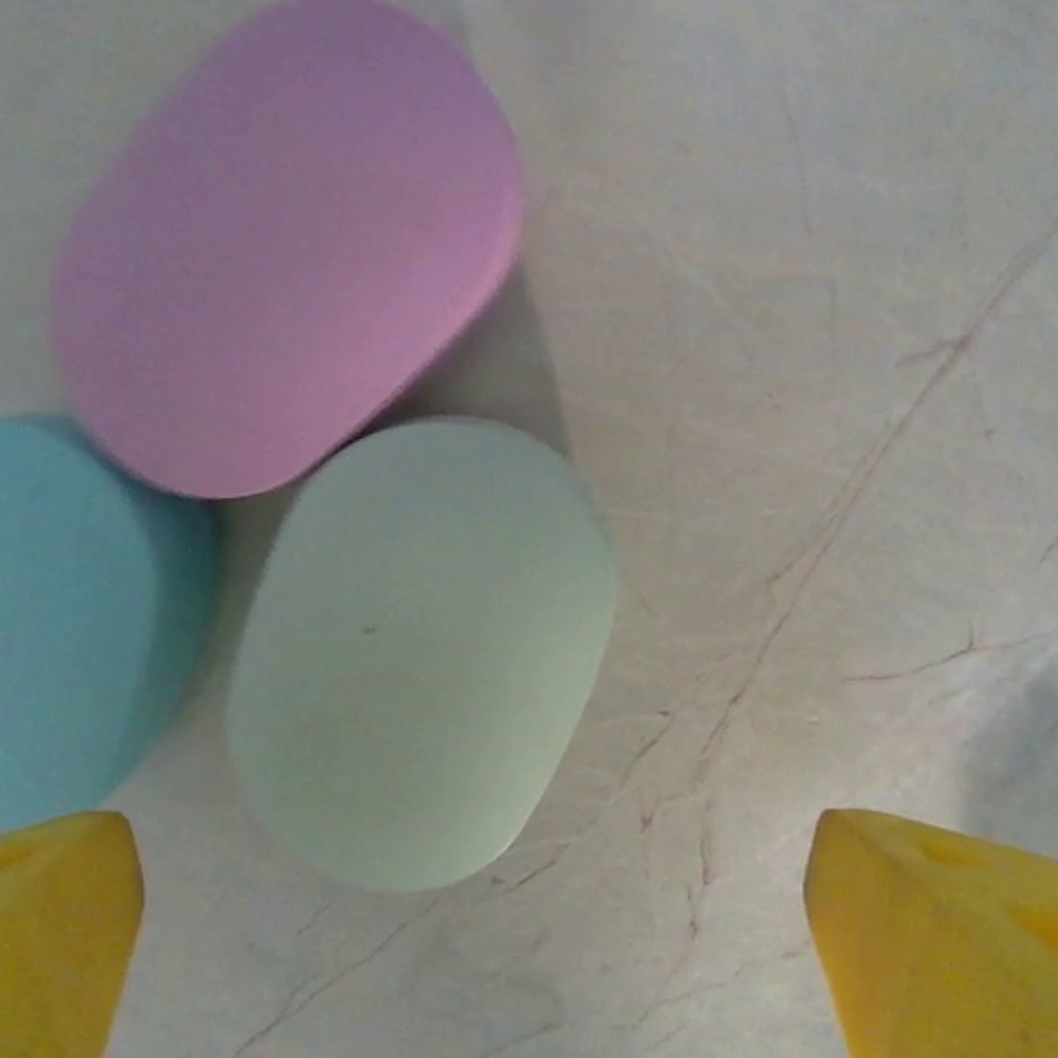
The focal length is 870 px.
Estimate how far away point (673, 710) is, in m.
0.121
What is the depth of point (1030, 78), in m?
0.100
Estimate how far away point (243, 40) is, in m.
0.090
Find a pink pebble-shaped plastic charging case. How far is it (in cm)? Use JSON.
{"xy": [305, 225], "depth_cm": 9.1}
